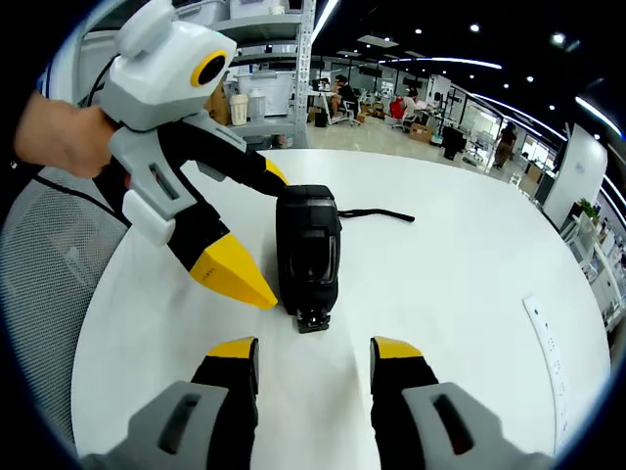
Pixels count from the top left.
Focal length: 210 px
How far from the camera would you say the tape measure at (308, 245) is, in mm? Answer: ~127 millimetres.
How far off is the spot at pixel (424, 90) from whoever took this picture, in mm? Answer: ~3944 millimetres.
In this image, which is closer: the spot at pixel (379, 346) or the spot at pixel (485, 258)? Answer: The spot at pixel (379, 346).
